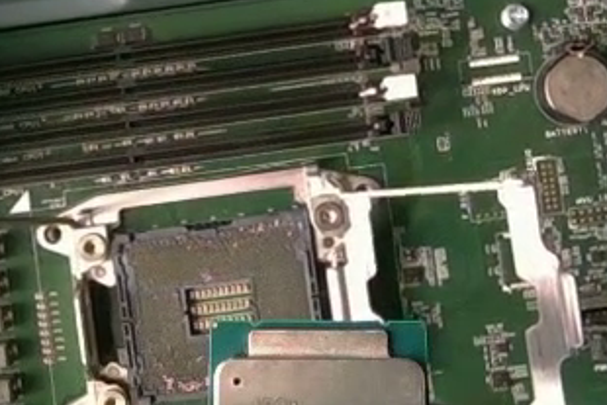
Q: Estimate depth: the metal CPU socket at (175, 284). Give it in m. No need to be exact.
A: 0.23
